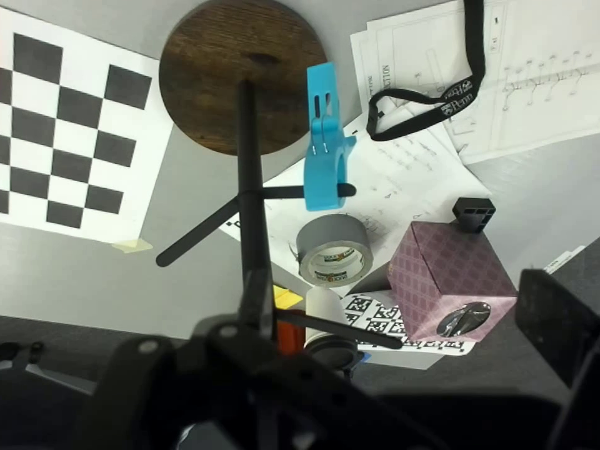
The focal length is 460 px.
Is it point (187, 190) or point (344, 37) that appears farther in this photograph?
point (187, 190)

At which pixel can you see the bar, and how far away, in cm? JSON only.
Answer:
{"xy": [249, 150], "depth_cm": 36.8}

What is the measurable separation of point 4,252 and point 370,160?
0.479 metres

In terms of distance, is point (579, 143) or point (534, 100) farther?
point (579, 143)

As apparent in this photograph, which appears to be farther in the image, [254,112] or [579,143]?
[579,143]

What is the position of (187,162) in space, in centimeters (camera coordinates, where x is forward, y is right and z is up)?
(52.4, -12.9, 7.1)

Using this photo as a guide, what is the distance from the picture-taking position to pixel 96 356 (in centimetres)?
202.3

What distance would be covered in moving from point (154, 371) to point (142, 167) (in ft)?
1.503

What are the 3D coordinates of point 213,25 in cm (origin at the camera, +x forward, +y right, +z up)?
(40.2, -7.6, 17.4)

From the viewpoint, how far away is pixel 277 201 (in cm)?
58.0

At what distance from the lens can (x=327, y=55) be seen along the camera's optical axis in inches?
17.67

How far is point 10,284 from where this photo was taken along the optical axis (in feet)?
2.103

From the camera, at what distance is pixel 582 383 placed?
8.8 centimetres

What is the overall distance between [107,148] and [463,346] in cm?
72.7

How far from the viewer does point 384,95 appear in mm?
476

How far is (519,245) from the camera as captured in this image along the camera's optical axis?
698 millimetres

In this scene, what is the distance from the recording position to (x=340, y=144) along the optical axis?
31.9 cm

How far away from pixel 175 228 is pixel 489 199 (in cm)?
41.7
